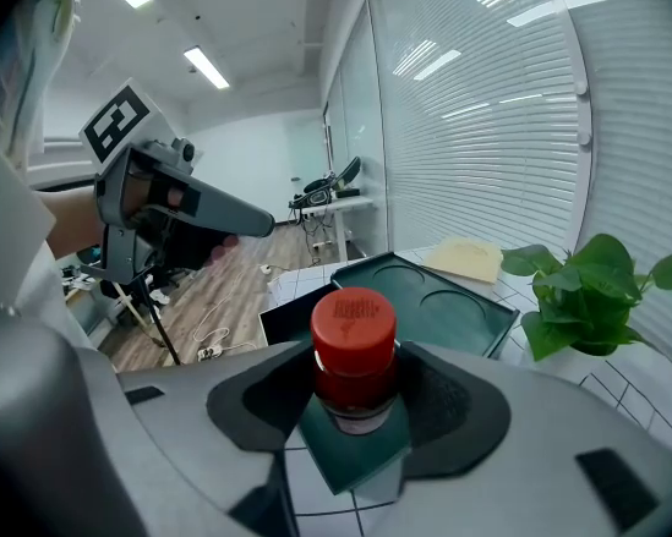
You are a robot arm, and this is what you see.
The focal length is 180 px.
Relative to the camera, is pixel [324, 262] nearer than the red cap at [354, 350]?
no
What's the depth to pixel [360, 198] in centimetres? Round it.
164cm
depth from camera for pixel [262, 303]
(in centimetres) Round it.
172cm
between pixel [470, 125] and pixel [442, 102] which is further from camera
pixel [442, 102]
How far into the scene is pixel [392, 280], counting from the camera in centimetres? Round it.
29cm
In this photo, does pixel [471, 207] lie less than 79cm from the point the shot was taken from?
yes
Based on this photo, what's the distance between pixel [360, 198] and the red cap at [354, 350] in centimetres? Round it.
173cm
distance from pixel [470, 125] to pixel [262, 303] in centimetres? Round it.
191cm
